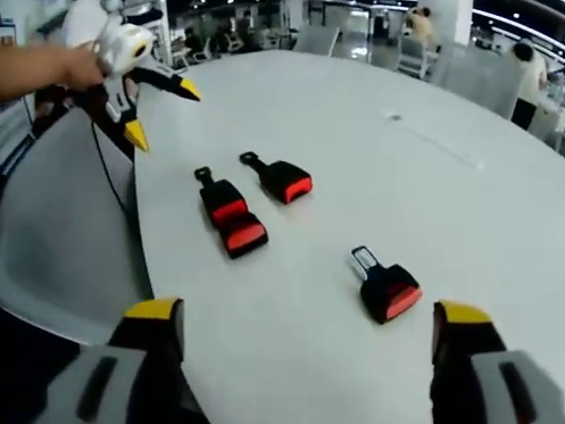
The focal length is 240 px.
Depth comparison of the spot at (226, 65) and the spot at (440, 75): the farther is the spot at (226, 65).
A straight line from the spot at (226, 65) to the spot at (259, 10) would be 4346 mm long.
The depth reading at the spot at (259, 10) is 3883 mm.
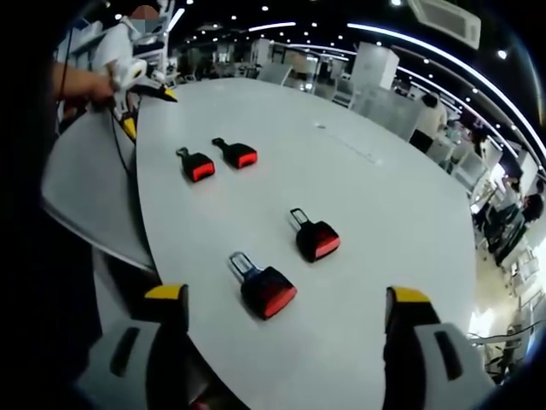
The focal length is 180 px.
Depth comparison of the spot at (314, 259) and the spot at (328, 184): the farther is the spot at (328, 184).
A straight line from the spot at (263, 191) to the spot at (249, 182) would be 35 mm long.
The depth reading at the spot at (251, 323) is 166 mm.
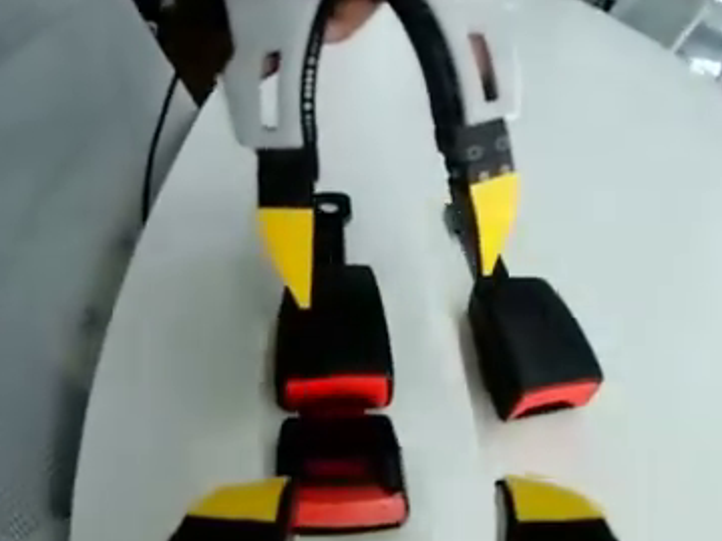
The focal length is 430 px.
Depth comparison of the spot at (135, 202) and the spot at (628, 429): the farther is the spot at (135, 202).
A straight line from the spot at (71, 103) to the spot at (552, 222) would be 343 mm long.
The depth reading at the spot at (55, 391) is 180 mm.
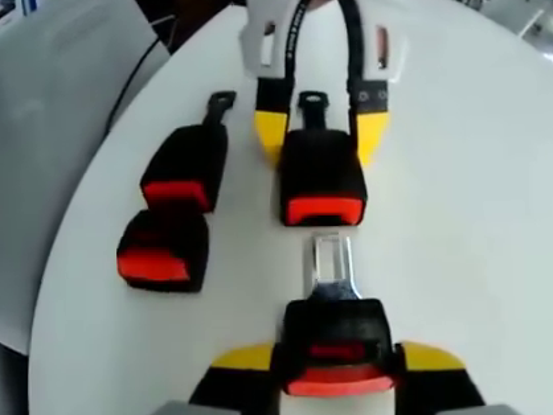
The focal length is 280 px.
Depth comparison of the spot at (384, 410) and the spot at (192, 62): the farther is the spot at (192, 62).
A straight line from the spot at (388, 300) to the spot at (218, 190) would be 124 mm long.
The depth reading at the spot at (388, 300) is 139 mm.
